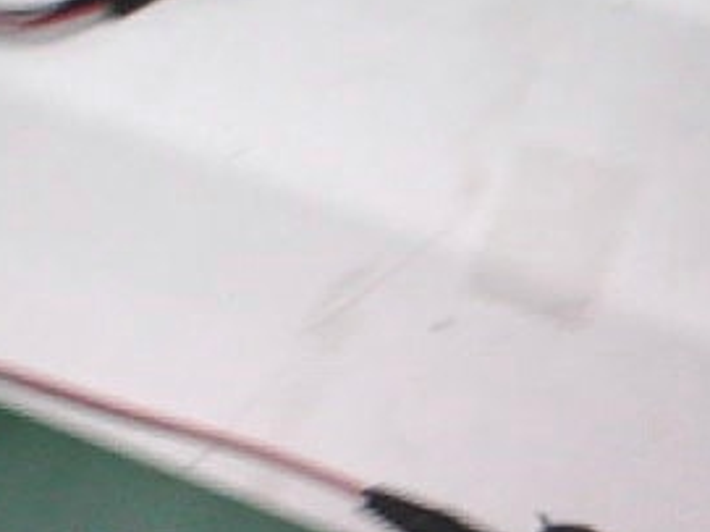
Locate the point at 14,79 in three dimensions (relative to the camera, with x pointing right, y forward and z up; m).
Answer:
(-0.084, 0.320, 0.046)

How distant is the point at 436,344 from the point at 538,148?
55mm

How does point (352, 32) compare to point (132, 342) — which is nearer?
point (132, 342)

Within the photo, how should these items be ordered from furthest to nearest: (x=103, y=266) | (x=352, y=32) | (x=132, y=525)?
(x=352, y=32), (x=103, y=266), (x=132, y=525)

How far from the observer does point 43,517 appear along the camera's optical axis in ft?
0.92

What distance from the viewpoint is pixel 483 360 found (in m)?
0.29

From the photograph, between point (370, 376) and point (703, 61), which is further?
point (703, 61)

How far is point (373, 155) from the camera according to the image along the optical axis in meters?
0.31

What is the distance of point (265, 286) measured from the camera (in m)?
0.30

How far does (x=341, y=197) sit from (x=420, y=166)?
2.1 centimetres

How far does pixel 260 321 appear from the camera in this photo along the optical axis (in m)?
0.29

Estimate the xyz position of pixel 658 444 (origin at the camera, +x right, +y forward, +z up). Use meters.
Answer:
(0.066, 0.281, -0.039)

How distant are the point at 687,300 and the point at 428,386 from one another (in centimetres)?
6.2

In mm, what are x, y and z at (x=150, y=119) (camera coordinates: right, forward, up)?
(-50, 315, 36)

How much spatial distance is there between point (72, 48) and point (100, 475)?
11.0 centimetres

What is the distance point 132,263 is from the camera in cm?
30.0

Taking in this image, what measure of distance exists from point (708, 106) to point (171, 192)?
0.13 meters

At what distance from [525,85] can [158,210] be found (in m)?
0.09

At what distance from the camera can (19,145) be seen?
1.025ft

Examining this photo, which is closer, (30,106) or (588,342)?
(588,342)

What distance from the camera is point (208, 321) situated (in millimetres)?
295

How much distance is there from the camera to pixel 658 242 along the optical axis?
0.980 ft

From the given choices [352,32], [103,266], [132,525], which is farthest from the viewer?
[352,32]
